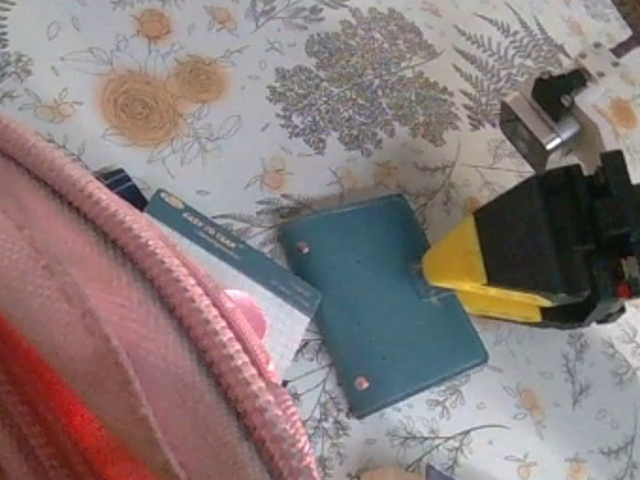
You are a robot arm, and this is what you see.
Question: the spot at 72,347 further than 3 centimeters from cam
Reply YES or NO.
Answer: YES.

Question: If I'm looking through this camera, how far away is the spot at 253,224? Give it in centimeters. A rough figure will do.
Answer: 38 centimeters.

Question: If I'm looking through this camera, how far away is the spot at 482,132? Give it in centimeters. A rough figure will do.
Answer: 50 centimeters.

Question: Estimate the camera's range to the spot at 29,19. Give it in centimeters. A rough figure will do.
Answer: 36 centimeters.

